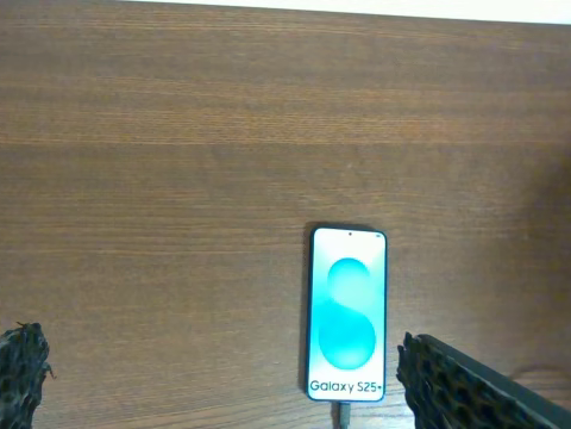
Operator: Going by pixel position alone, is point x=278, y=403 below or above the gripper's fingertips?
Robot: below
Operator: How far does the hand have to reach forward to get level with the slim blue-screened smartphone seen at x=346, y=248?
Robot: about 24.9cm
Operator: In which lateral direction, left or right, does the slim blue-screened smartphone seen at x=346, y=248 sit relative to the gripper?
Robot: right
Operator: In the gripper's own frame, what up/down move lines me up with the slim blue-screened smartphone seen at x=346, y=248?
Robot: down 12.0cm
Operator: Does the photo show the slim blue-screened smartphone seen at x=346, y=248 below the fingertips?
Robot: no
